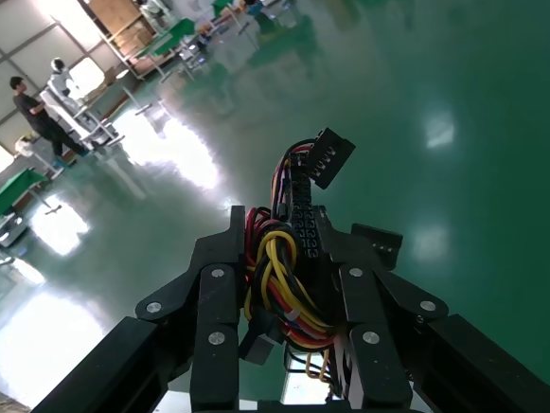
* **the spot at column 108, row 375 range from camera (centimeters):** 7.4
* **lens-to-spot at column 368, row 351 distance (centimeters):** 8.2
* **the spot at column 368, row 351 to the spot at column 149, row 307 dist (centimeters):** 5.0
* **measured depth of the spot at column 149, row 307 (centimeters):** 9.4
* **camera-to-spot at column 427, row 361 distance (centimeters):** 9.2
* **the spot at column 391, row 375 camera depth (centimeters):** 7.6
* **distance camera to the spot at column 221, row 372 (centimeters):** 7.6
